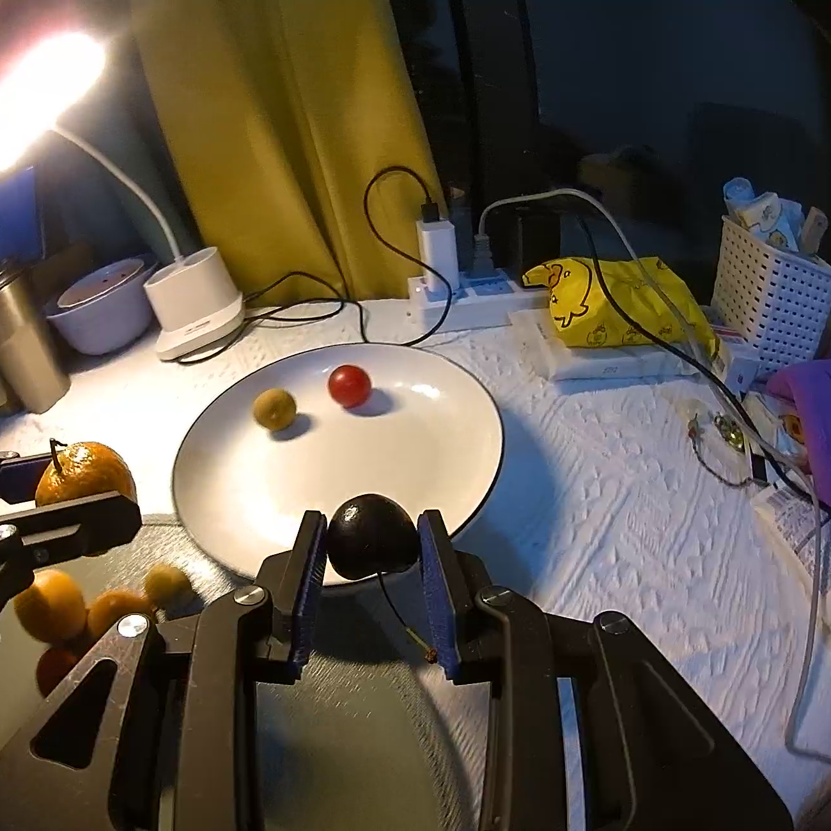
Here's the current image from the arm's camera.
Would lifting the small green fruit at (274,408) straight up in the picture leave it on the right side of the image?
no
If the arm drove the camera straight at either of the dark round fruit at (373,537) or the small green fruit at (274,408) at the same speed, which would leave more time to stop before impact?
the small green fruit
